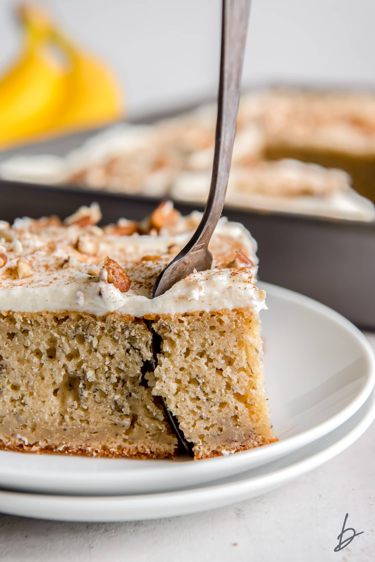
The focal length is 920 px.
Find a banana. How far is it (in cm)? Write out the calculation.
Position in the image: (87, 89)
Opposite edges: (57, 30), (99, 124)
Span in pixels = sqrt((99 - 57)**2 + (124 - 30)**2) = 103 px
Actual span ~ 10.0 cm
Depth = focal length * actual span / span in pixels = 920 * 10.0 / 103 = 89.3 cm
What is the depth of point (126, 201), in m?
0.53
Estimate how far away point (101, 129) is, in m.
0.74
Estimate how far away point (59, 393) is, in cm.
37.1
